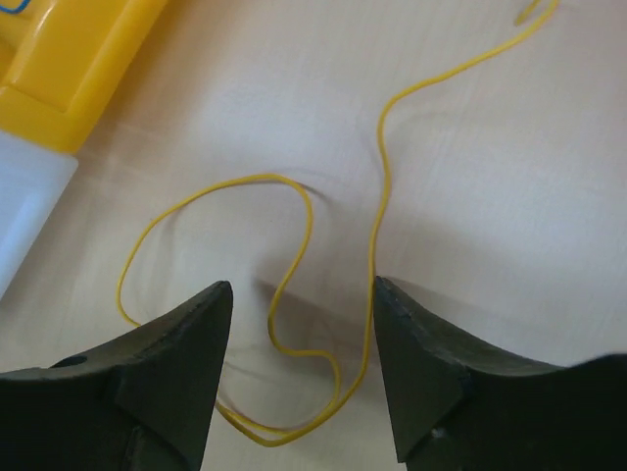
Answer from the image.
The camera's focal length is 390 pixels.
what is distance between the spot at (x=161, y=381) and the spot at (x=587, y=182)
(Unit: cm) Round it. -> 15 cm
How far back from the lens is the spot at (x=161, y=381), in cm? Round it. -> 8 cm
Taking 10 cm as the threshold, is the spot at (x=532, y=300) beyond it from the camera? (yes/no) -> Yes
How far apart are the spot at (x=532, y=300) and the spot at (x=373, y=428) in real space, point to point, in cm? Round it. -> 8 cm
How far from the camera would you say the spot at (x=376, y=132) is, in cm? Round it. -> 15 cm
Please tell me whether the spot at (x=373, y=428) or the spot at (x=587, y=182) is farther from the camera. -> The spot at (x=373, y=428)
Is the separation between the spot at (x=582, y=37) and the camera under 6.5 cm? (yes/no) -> No
